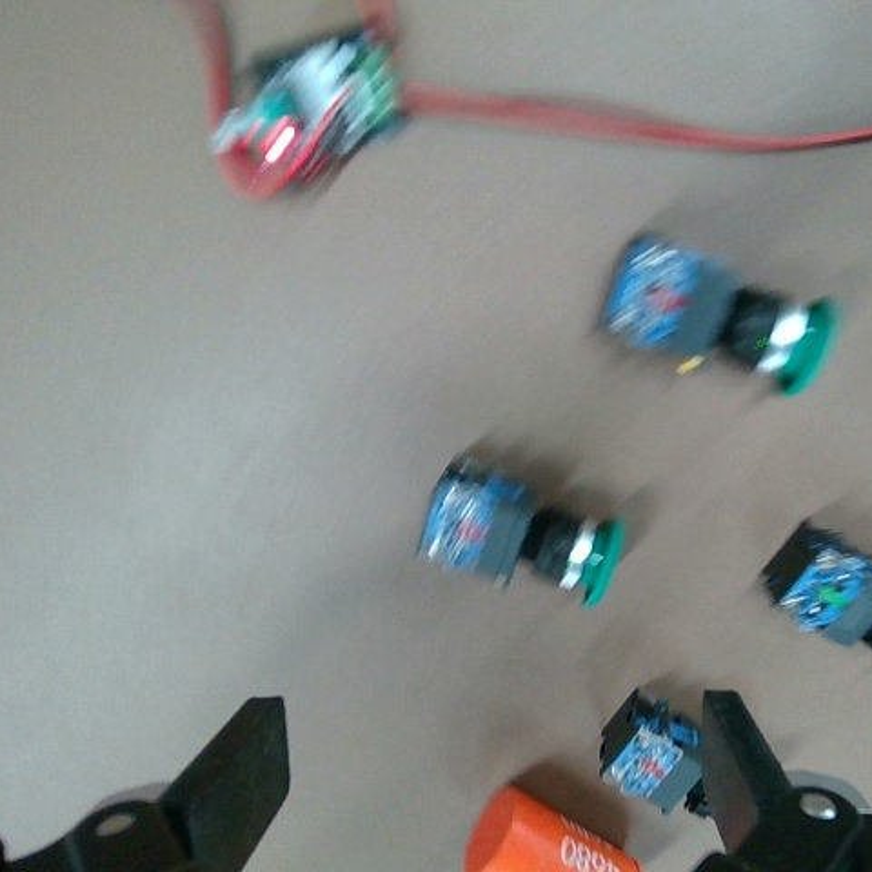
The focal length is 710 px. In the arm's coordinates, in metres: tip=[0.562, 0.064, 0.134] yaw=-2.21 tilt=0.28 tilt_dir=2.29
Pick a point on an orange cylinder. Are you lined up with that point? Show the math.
Orange cylinder: pixel (520, 834)
Where the gripper would land: (538, 470)
Gap right in the picture ≈ -0.011 m
Gap up in the picture ≈ -0.171 m
Picture right, in the arm's axes = (cos(yaw), sin(yaw)) = (cos(-2.21), sin(-2.21)) = (-0.597, -0.803)
Picture up, in the arm's axes = (-sin(yaw), cos(yaw)) = (0.803, -0.597)
Move = gap right · picture right + gap up · picture up = -0.011 · (-0.597, -0.803) + (-0.171) · (0.803, -0.597) = (-0.131, 0.111) m
New position = tip + move = (0.562, 0.064) + (-0.131, 0.111) = (0.431, 0.175) m
Distance to move = √((-0.131)² + 0.111²) = 0.172 m
Lined up (within 0.02 m)? 0.172 ≥ 0.02, so no
